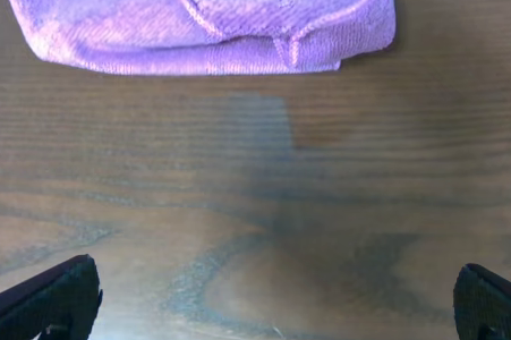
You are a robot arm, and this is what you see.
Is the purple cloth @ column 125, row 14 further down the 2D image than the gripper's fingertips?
No.
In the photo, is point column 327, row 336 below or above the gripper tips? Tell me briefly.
Point column 327, row 336 appears below the gripper tips in the photo.
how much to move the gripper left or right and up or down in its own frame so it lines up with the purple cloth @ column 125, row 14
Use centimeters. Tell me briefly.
Move 7.9 cm left and 5.9 cm up.
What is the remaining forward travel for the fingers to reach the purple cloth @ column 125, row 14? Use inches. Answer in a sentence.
To be level with the purple cloth @ column 125, row 14, the gripper must still advance 5.2 in.
